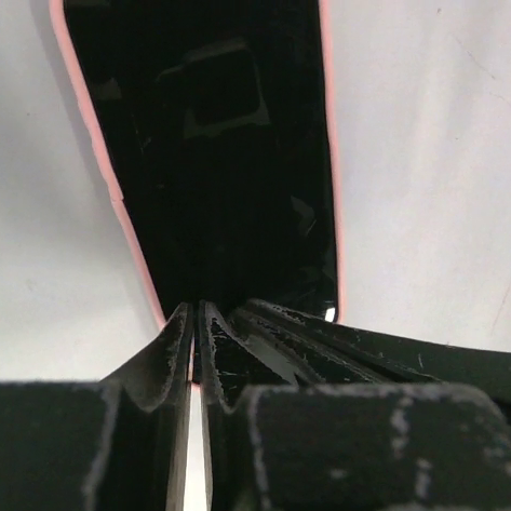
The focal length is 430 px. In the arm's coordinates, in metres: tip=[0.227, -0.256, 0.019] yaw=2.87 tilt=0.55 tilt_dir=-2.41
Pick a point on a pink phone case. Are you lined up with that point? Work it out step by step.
Pink phone case: at (85, 107)
Spot straight below the gripper: (185, 302)
Gap right in the picture: about -0.027 m
Gap up in the picture: about 0.068 m
Picture right, in the arm's axes = (cos(yaw), sin(yaw)) = (cos(2.87), sin(2.87)) = (-0.963, 0.268)
Picture up, in the arm's axes = (-sin(yaw), cos(yaw)) = (-0.268, -0.963)
Move = gap right * picture right + gap up * picture up = -0.027 * (-0.963, 0.268) + 0.068 * (-0.268, -0.963) = (0.008, -0.073) m
New position = tip + move = (0.227, -0.256) + (0.008, -0.073) = (0.235, -0.329) m
Length of the move = sqrt(0.008^2 + (-0.073)^2) = 0.073 m
Lined up (within 0.02 m)? 0.073 >= 0.02, so no
